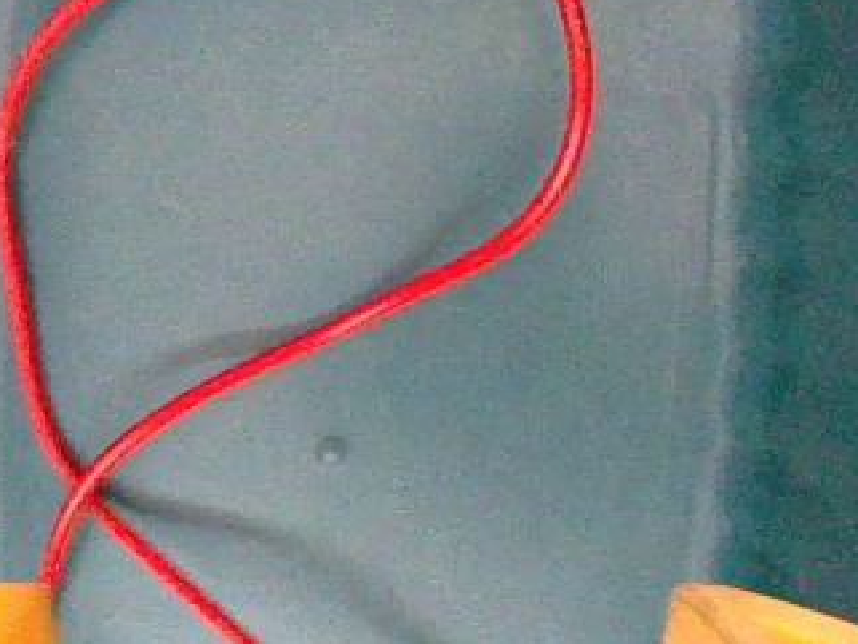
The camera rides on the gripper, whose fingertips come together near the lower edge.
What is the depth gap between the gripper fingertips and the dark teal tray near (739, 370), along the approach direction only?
7.7 centimetres
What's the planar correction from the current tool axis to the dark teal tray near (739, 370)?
Right 6.2 centimetres, down 2.1 centimetres
